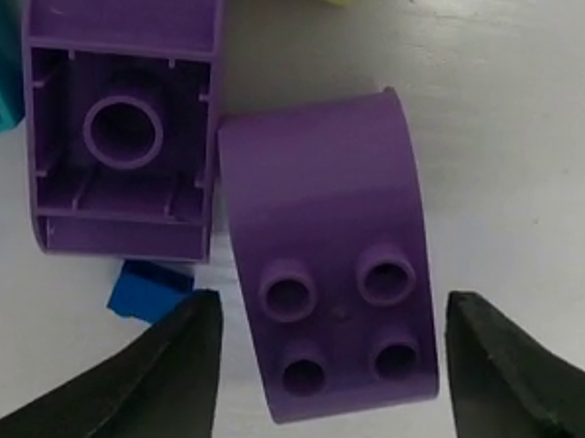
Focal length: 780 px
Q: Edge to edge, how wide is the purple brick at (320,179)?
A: Approx. 3.1 centimetres
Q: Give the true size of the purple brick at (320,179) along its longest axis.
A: Approx. 5.5 centimetres
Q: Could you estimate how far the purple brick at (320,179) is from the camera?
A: Approx. 12.7 centimetres
